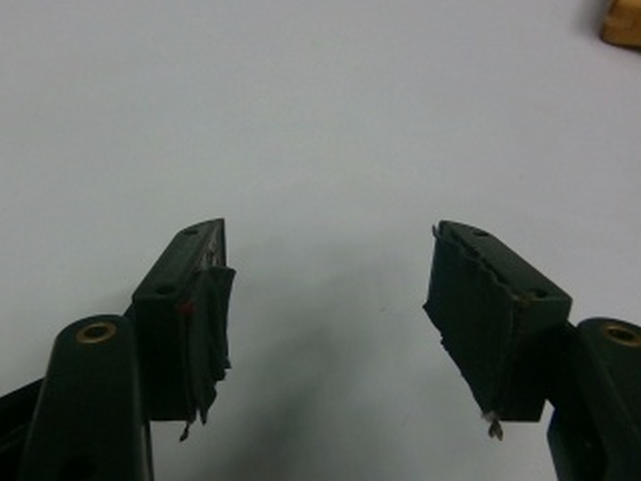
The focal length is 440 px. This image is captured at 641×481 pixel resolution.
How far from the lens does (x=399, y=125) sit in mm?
188

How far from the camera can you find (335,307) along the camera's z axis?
5.48 inches

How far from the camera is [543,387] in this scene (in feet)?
0.250

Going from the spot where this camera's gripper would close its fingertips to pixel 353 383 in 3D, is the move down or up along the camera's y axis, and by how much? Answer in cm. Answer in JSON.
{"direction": "down", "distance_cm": 3.4}

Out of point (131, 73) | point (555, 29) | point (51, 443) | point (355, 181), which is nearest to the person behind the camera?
point (51, 443)

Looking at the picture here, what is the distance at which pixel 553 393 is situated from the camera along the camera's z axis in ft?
0.246

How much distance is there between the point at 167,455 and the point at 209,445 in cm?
1.1

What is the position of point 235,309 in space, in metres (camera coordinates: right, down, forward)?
(-0.027, 0.022, 0.135)

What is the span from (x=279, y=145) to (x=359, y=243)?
5.4cm

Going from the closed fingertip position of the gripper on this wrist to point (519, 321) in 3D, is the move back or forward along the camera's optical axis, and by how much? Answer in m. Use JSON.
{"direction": "back", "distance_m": 0.041}

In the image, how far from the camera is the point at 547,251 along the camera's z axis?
16.1cm

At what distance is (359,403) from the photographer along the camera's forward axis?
124mm

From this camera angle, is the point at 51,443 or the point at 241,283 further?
the point at 241,283

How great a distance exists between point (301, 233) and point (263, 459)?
0.238ft

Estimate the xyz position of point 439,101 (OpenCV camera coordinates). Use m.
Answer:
(0.053, -0.063, 0.200)

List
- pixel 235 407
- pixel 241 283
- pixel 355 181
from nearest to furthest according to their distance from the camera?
pixel 235 407, pixel 241 283, pixel 355 181

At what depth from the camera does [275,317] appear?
0.443 ft

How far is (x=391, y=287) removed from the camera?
0.477 ft

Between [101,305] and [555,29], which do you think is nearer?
[101,305]

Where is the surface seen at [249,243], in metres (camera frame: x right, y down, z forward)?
(-0.025, 0.001, 0.148)

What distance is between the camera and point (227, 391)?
0.398ft

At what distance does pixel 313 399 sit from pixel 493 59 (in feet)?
0.622

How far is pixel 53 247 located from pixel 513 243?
6.30 inches

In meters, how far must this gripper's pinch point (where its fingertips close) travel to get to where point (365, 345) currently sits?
0.033

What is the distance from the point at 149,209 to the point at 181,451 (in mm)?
81

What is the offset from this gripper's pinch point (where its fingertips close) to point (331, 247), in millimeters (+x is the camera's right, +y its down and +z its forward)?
(2, -5, 37)

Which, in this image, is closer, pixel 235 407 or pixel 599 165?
pixel 235 407
